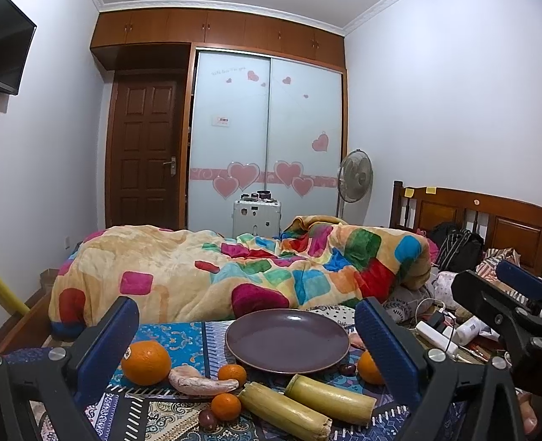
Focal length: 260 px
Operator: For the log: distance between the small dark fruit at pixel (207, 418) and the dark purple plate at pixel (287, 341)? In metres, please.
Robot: Around 0.21 meters
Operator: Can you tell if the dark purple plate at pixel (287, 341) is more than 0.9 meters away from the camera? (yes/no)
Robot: No
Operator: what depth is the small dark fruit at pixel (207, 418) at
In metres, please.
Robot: Around 0.21 meters
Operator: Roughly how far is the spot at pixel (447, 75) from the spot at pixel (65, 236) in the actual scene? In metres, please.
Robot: Around 3.08 meters
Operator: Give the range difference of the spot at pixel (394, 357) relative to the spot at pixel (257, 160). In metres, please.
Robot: Around -2.20 meters
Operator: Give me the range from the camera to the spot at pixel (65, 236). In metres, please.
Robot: Around 1.65 meters
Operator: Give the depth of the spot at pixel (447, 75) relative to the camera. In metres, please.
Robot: Around 1.20 meters
